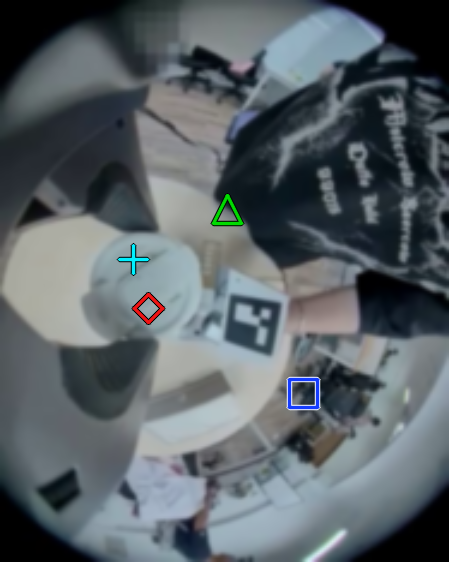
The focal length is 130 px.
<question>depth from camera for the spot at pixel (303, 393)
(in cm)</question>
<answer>Approximately 144 cm.</answer>
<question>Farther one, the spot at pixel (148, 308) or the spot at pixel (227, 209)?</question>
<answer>The spot at pixel (227, 209), by depth.</answer>
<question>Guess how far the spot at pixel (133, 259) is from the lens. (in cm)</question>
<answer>About 6 cm.</answer>
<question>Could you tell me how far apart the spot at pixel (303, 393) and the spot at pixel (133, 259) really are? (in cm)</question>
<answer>Straight line: 245 cm.</answer>
